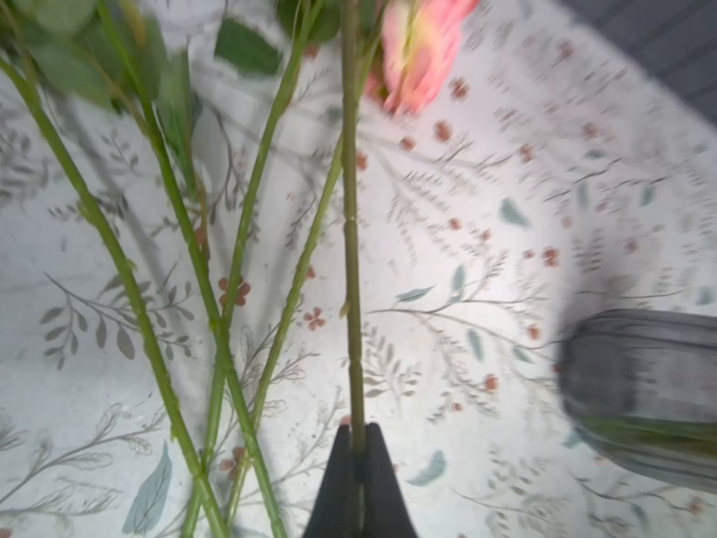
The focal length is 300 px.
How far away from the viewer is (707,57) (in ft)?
1.123

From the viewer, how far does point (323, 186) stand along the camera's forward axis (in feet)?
0.598

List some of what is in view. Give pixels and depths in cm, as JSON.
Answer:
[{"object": "pink bloom", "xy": [419, 51], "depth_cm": 17.0}]

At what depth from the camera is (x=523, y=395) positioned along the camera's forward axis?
21.3cm

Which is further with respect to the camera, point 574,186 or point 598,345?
point 574,186

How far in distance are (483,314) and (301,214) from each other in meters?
0.139

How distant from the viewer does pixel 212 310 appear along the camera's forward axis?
0.141 metres

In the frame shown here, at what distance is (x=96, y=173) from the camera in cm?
14.4

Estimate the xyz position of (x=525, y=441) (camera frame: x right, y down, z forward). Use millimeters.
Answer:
(116, 112, 208)

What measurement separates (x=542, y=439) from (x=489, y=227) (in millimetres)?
145

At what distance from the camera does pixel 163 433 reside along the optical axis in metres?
0.139

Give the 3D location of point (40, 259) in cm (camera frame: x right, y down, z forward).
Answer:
(-14.0, -0.4, 13.2)

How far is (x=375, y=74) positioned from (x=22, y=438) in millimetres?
241

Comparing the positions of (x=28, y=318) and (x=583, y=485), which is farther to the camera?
(x=583, y=485)

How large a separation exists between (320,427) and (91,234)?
0.143m

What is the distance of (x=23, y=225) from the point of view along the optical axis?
0.432ft

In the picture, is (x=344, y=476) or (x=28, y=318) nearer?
(x=344, y=476)

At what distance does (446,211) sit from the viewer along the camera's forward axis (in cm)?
21.2
